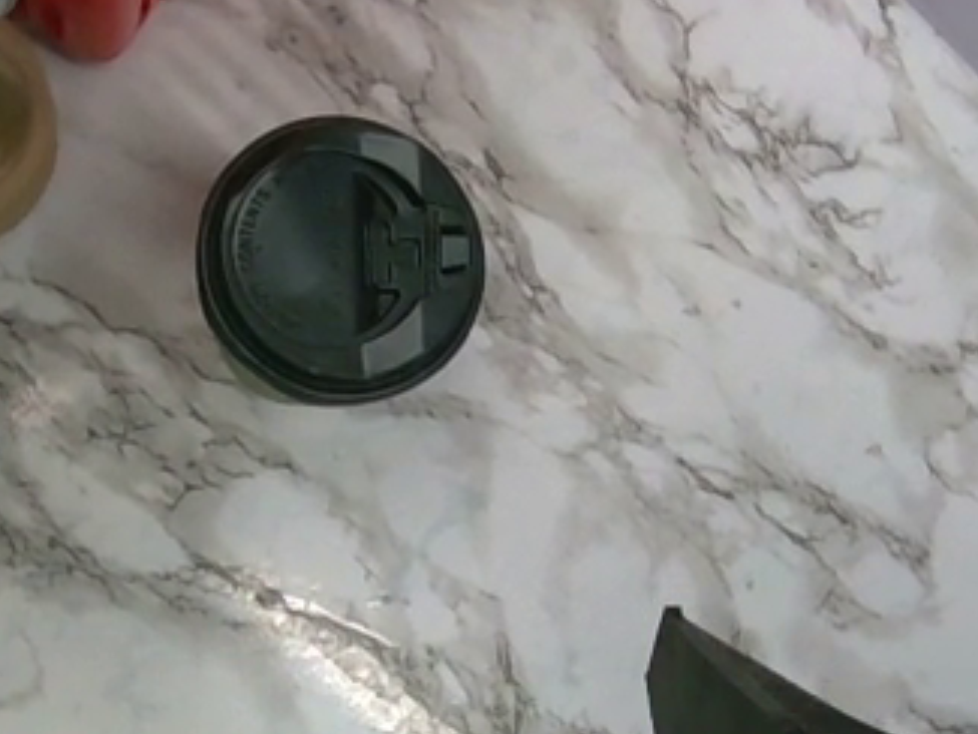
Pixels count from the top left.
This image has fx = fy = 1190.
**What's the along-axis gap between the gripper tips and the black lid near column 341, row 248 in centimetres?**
About 20.6 cm.

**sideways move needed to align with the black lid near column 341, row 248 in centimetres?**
Right by 0.2 cm.

